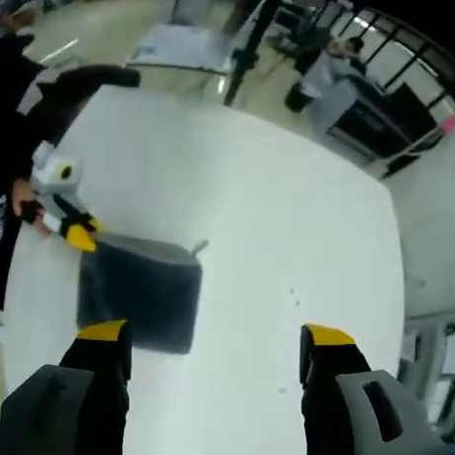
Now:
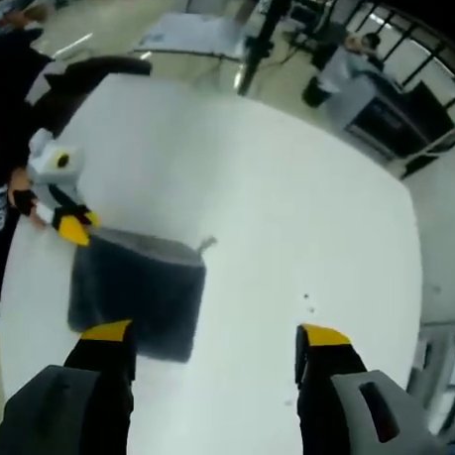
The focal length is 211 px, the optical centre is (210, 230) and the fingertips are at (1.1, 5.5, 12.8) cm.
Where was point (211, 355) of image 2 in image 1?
[210, 348]
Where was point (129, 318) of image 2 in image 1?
[124, 318]
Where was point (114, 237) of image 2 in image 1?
[118, 242]
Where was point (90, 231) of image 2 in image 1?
[96, 237]
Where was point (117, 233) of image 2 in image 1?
[120, 238]
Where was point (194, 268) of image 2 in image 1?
[191, 268]
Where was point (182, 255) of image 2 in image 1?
[179, 256]
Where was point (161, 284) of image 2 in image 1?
[161, 283]
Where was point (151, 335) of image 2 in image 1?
[154, 331]
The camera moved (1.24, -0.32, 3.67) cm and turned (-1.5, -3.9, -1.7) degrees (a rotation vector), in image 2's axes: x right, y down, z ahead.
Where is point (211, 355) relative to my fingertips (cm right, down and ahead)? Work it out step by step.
In image 1: (210, 348)
Lens distortion: too large to triangulate
Depth ≈ 30.5 cm
Right of the camera ≈ 0.2 cm
Down from the camera ≈ 20.7 cm
Offset = (right, down, depth) - fingertips = (0.2, 20.7, 30.5) - (1.1, 5.5, 12.8) = (-0.9, 15.2, 17.7) cm
Would the fingertips close on that exact spot? no
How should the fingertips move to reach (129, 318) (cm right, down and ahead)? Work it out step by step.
In image 1: (124, 318)
Lens distortion: too large to triangulate
Depth ≈ 23.8 cm
Right of the camera ≈ -10.4 cm
Down from the camera ≈ 11.3 cm
Offset = (right, down, depth) - fingertips = (-10.4, 11.3, 23.8) - (1.1, 5.5, 12.8) = (-11.5, 5.8, 11.0) cm
Would the fingertips close on that exact spot? no
